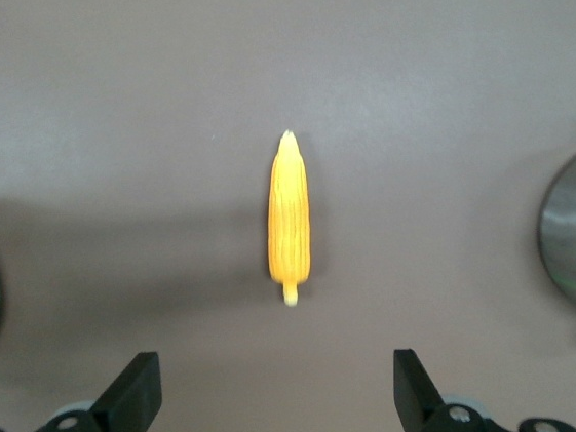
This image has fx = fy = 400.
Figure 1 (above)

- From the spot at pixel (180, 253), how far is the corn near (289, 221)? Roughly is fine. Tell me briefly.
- Around 15 centimetres, point to point.
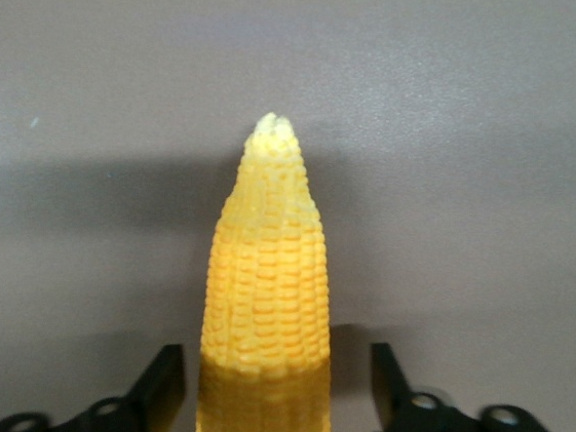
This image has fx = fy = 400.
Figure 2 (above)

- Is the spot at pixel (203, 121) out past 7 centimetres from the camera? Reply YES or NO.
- YES.
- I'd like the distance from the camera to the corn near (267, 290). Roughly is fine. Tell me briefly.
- 13 centimetres, roughly.
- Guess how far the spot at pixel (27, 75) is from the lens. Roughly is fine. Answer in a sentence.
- Its depth is about 15 centimetres.
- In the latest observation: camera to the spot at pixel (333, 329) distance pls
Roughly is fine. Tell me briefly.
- 16 centimetres, roughly.
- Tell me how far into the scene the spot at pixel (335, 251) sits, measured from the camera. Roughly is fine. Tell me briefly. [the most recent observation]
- Looks like 16 centimetres.
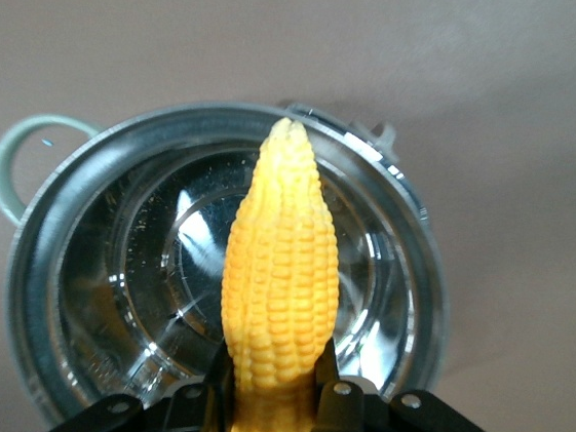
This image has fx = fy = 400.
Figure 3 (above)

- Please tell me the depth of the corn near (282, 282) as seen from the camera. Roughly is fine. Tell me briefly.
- 13 centimetres, roughly.
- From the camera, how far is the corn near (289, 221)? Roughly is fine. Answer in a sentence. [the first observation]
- It's roughly 46 centimetres from the lens.
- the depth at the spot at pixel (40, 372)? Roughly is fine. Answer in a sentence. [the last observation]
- Its depth is about 22 centimetres.
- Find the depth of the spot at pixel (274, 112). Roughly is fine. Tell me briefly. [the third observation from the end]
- Somewhere near 48 centimetres.
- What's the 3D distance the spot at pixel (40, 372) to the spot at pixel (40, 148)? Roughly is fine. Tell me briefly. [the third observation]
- Estimated: 20 centimetres.
